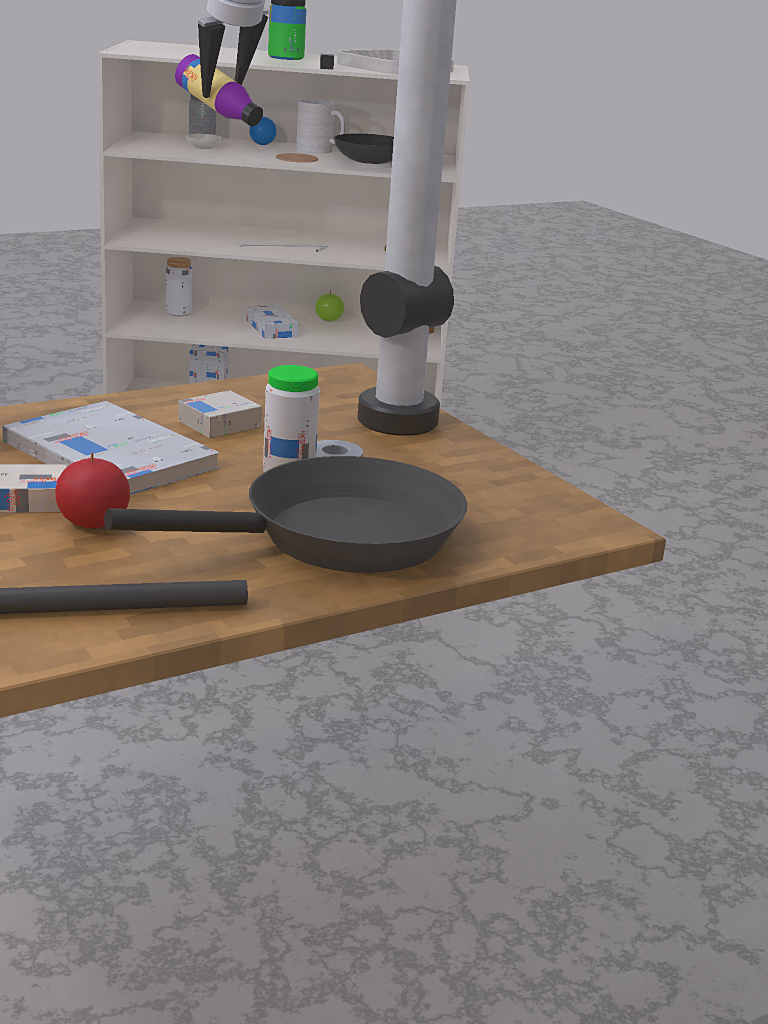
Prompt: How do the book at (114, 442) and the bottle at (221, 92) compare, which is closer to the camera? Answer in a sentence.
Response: The book is nearer the lens.

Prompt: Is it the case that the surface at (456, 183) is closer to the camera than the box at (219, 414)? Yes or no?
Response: No

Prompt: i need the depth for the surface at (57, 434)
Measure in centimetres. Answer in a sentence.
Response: I'd estimate 167 centimeters.

